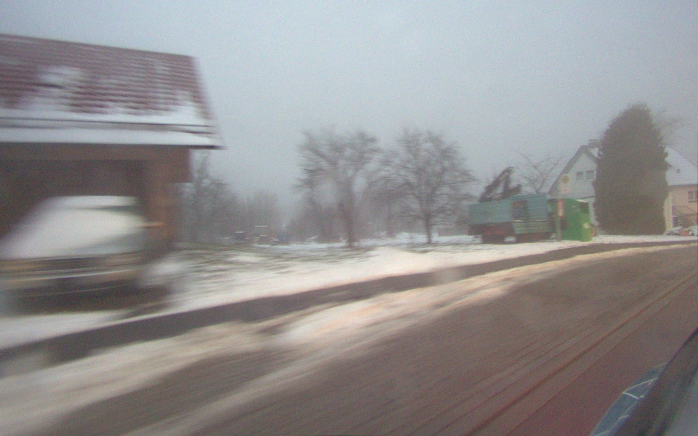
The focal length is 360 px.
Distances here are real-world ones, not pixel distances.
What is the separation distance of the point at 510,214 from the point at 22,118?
17249 millimetres

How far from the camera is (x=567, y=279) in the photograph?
27.2 ft

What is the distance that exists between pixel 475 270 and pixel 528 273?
156 centimetres

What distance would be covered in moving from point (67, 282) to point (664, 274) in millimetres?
12331

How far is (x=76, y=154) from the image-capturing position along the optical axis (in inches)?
333

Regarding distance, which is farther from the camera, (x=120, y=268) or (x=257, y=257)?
(x=257, y=257)

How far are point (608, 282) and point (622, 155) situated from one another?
23102 millimetres

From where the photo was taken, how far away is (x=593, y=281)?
817 cm

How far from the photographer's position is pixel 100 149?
864 centimetres

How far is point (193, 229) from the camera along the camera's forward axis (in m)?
36.9

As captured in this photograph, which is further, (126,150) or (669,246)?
(669,246)

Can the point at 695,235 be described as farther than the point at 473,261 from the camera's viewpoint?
Yes

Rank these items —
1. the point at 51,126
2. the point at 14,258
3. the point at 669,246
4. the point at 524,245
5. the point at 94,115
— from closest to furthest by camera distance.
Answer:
the point at 14,258 < the point at 51,126 < the point at 94,115 < the point at 524,245 < the point at 669,246

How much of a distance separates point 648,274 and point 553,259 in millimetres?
2436

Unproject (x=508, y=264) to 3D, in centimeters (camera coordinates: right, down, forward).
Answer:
(433, 130, 953)

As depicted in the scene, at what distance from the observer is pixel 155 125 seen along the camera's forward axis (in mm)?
8704

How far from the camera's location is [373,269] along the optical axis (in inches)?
324

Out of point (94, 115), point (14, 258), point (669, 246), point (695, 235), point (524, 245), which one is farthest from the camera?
point (695, 235)

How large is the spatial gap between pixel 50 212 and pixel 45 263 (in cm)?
178

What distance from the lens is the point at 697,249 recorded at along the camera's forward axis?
1572 cm

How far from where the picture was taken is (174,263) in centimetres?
783

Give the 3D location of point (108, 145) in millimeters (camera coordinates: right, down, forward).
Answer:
(-5527, -1536, 8464)

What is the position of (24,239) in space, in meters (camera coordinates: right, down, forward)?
(-4.45, 0.35, 5.02)
